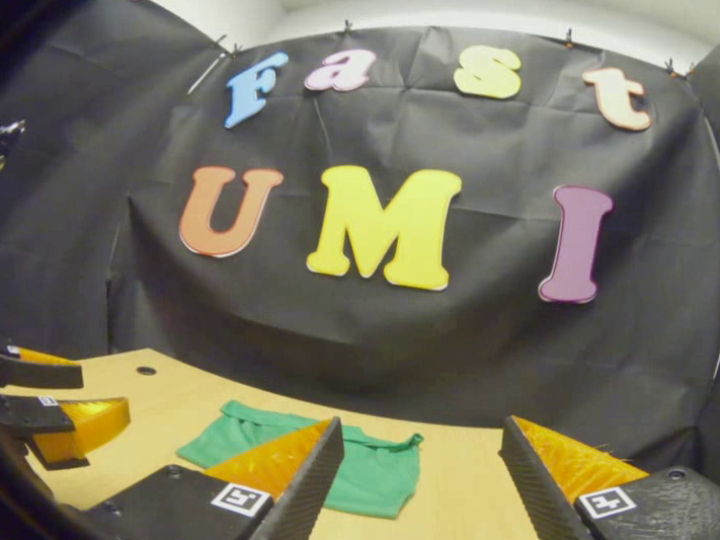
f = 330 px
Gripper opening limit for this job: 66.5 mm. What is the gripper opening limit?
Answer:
66.5 mm
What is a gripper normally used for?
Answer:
It is used for grasping and holding objects.
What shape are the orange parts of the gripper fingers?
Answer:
They are roughly triangular.
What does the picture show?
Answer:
Black and orange gripper fingers reach over a wooden table with a green cloth on it, in front of a black backdrop with colorful letters.
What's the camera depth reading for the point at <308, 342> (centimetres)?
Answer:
75.2 cm.
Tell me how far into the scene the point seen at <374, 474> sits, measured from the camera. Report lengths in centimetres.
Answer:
43.2 cm.
